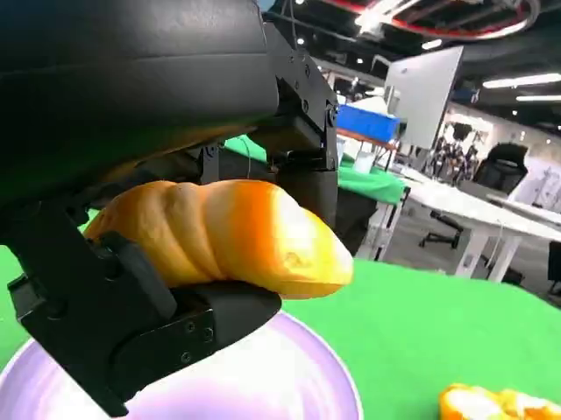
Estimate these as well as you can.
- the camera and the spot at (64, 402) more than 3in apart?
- yes
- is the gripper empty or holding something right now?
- holding something
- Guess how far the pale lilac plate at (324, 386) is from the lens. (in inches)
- It's roughly 9.0in from the lens.
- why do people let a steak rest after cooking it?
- so it keeps its juices
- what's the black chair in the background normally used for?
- it's for sitting on, usually at a desk.
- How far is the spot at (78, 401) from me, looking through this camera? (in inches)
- Maybe 7.1in.
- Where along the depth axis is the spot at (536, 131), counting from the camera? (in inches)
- 195.8in.
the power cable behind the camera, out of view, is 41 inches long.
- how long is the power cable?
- 41 inches
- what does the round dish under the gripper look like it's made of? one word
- plastic
